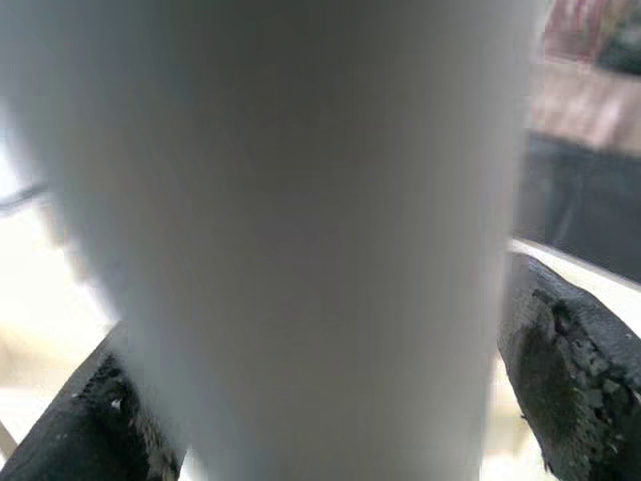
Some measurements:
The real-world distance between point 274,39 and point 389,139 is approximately 2.3 centimetres.
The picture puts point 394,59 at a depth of 6.2 centimetres.
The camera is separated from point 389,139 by 6.3 centimetres.
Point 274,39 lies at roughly 6.1 centimetres from the camera.
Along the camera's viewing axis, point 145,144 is 6.8 centimetres out.
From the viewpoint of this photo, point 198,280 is 6.5 centimetres away.
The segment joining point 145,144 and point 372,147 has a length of 3.8 centimetres.
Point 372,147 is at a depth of 6.3 centimetres.
